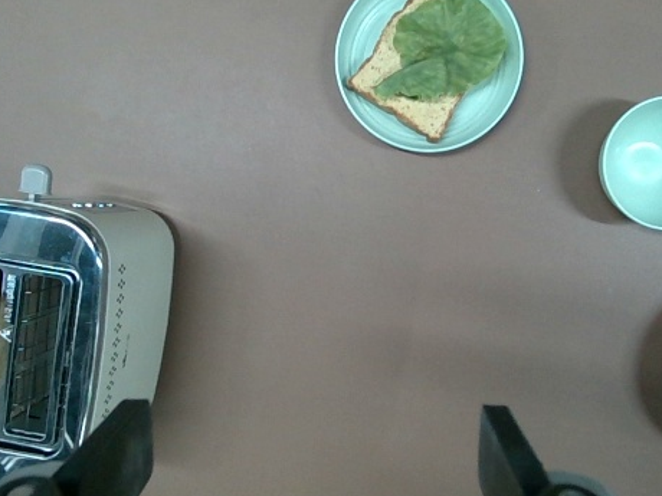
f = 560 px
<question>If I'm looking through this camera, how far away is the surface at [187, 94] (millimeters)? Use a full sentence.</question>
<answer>The surface at [187, 94] lies at roughly 627 millimeters from the camera.</answer>
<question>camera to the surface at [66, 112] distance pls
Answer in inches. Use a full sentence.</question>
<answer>Seen from the camera, the surface at [66, 112] lies at a depth of 25.2 inches.</answer>
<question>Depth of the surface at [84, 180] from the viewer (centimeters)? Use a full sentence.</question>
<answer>In this image, the depth of the surface at [84, 180] is roughly 64.5 centimeters.</answer>
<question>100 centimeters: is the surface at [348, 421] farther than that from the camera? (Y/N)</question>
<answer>N</answer>
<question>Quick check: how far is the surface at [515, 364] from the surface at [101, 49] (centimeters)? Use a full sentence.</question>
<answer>Measured in 3D, the distance from the surface at [515, 364] to the surface at [101, 49] is 58.7 centimeters.</answer>
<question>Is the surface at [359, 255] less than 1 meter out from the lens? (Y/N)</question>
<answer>Y</answer>
